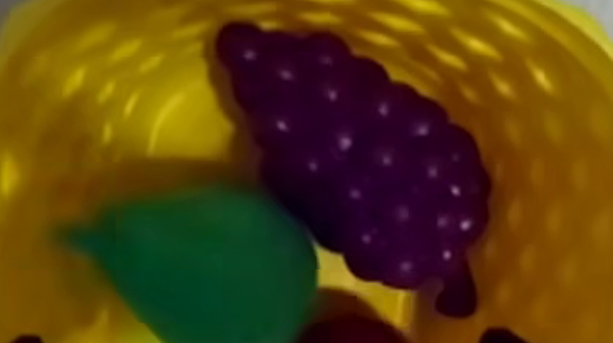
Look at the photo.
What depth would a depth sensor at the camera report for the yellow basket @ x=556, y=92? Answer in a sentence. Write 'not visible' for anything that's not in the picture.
In this image, the depth of the yellow basket @ x=556, y=92 is roughly 19.9 cm.
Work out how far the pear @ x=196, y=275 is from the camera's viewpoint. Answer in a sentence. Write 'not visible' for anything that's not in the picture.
The camera's distance to the pear @ x=196, y=275 comes out to 20.8 cm.
